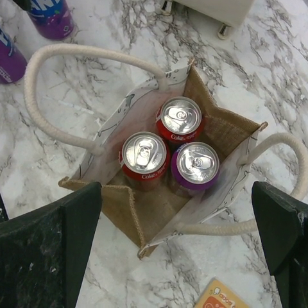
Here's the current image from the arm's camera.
Figure out whether the tan canvas bag at pixel (165, 215) lies left or right of the hand.
Going by the photo, left.

fingertips to the tan canvas bag at pixel (165, 215), forward component along the gripper's pointing direction only (cm)?
I'd say 10.3 centimeters.

Say how far the tool tip is from the orange card at pixel (216, 296). Use cm.
It's 30.4 centimeters.

